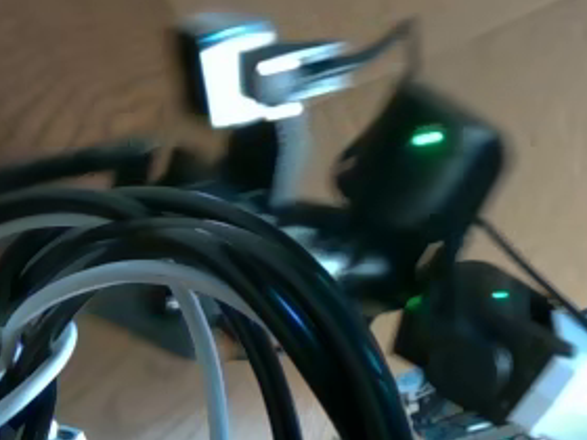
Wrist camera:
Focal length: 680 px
<question>Say the depth of the spot at pixel 539,80. In inches, please.</question>
<answer>32.7</answer>
<question>How far is the spot at pixel 28,174 away from the spot at pixel 145,158? In inches, please.</question>
<answer>1.9</answer>
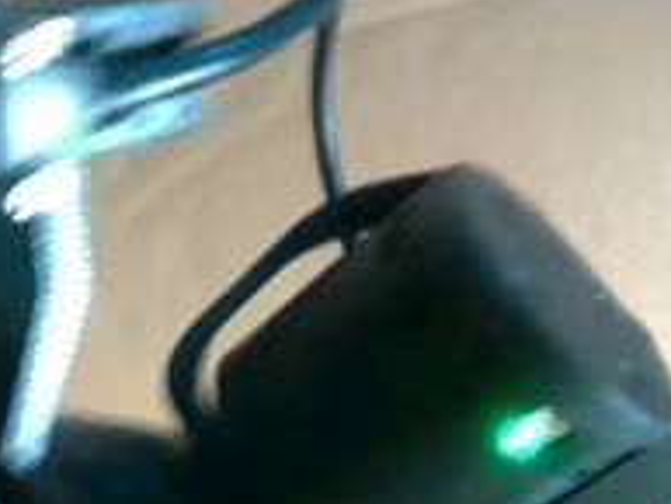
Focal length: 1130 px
<question>Say the depth of the spot at pixel 533,474. In inches, please.</question>
<answer>7.3</answer>
<question>How far is the spot at pixel 603,130 away from the spot at pixel 210,265? In inches, please.</question>
<answer>12.0</answer>
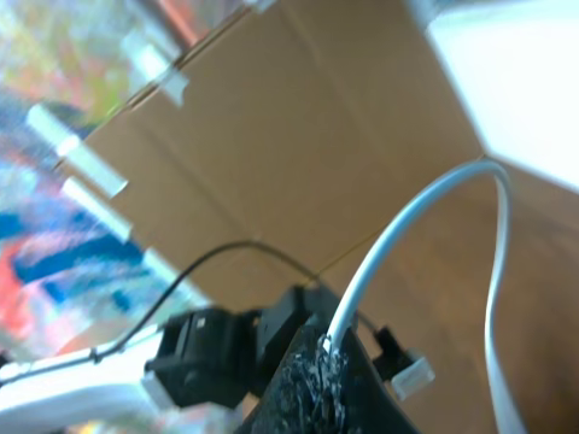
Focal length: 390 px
<question>Say the depth of the spot at pixel 107,247. In inches, please.</question>
<answer>44.9</answer>
<question>How far is the spot at pixel 40,54 away from the spot at pixel 544,277? In inches, please.</question>
<answer>44.4</answer>
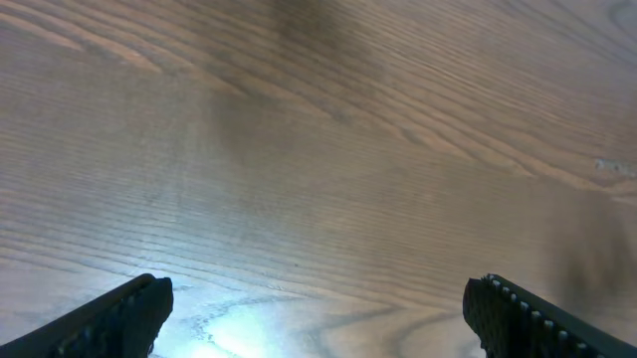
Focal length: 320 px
<question>Say the depth of the spot at pixel 529,321. In inches, please.</question>
<answer>2.8</answer>
<question>How far is the spot at pixel 133,267 away from the spot at pixel 484,319? In inches, please.</question>
<answer>11.1</answer>
